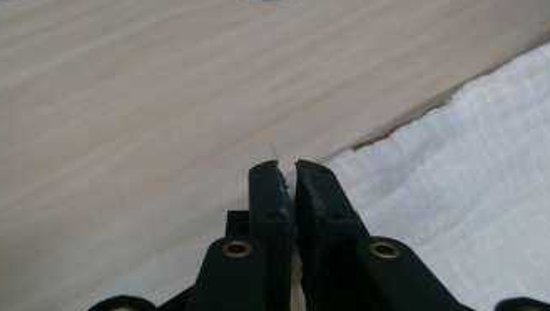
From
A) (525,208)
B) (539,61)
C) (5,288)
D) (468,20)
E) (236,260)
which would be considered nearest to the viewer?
(236,260)

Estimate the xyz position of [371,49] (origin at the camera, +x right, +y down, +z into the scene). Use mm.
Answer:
(62, -68, 239)

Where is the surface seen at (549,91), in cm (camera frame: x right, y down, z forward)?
(15.7, -3.7, 21.7)

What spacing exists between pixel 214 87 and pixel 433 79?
133 mm

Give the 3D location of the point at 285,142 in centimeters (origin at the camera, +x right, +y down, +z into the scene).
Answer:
(0.5, -0.7, 19.7)

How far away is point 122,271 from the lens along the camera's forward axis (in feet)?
0.512

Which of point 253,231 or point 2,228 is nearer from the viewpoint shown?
point 253,231

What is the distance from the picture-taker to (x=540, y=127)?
206 mm

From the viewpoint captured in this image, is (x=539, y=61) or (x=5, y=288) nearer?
(x=5, y=288)

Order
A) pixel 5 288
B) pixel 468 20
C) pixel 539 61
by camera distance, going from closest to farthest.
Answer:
pixel 5 288 → pixel 539 61 → pixel 468 20

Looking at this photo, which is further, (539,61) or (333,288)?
(539,61)

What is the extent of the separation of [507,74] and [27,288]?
0.880 ft

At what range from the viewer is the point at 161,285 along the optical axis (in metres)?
0.154

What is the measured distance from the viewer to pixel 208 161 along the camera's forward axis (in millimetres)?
188

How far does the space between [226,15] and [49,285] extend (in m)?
0.193

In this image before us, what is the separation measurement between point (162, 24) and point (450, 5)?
0.202 meters

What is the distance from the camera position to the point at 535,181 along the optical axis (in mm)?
191

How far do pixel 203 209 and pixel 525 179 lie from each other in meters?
0.164

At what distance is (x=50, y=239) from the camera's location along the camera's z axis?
6.38 inches

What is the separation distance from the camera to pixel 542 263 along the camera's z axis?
16.8 cm

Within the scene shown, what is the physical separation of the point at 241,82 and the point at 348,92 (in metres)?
0.064

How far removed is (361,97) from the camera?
0.710ft

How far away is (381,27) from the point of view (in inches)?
9.87
